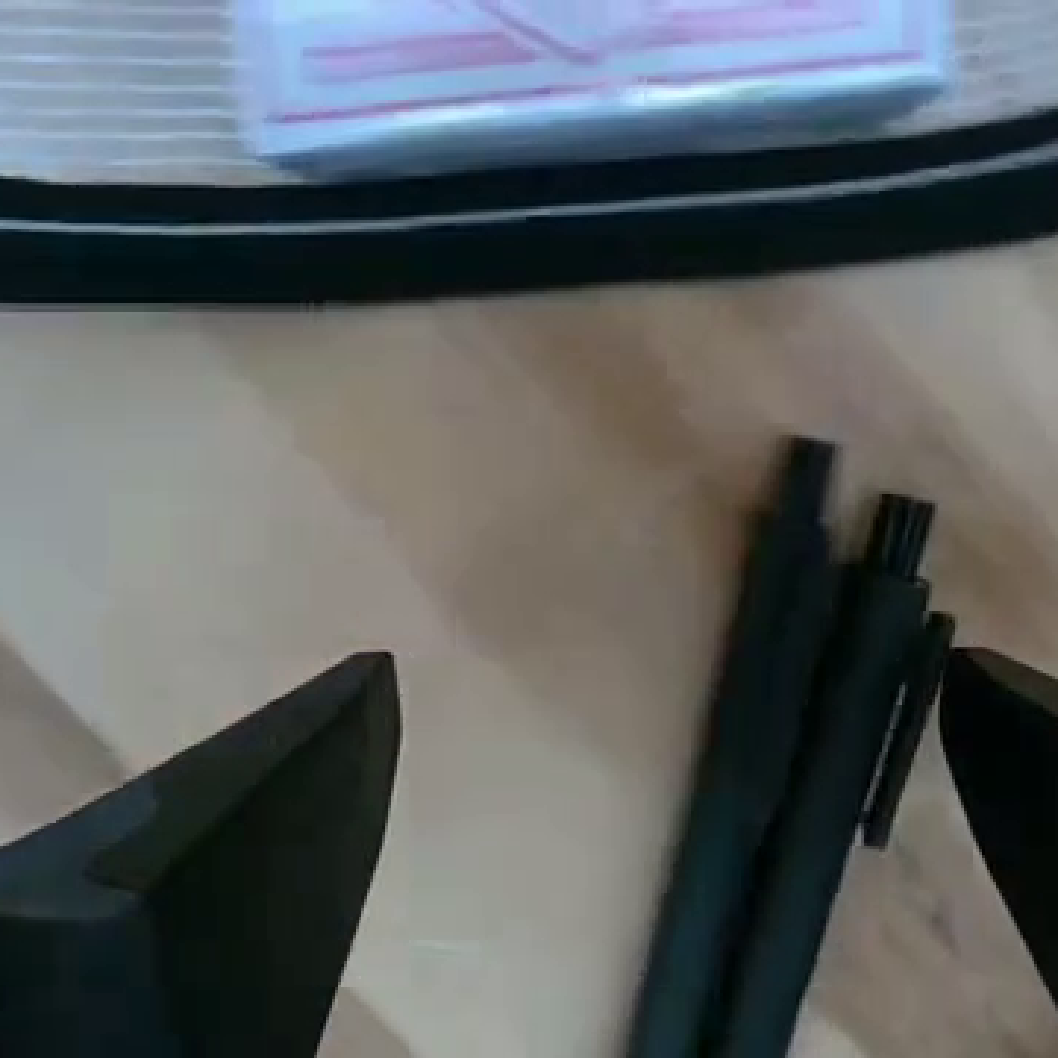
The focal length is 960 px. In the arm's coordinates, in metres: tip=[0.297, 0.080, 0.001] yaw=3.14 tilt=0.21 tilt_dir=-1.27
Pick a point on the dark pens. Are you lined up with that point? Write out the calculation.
Dark pens: pixel (789, 747)
Where the gripper would land: (680, 668)
Gap right in the image ≈ 0.013 m
Gap up in the image ≈ -0.010 m
Image right, in the arm's axes = (cos(yaw), sin(yaw)) = (cos(3.14), sin(3.14)) = (-1.000, 0.002)
Image up, in the arm's axes = (-sin(yaw), cos(yaw)) = (-0.002, -1.000)
Move = gap right × image right + gap up × image up = 0.013 × (-1.000, 0.002) + (-0.010) × (-0.002, -1.000) = (-0.013, 0.010) m
Goal = tip + move = (0.297, 0.080) + (-0.013, 0.010) = (0.284, 0.090) m
Distance to move = √((-0.013)² + 0.010²) = 0.016 m
Lined up (within 0.02 m)? 0.016 < 0.02, so yes
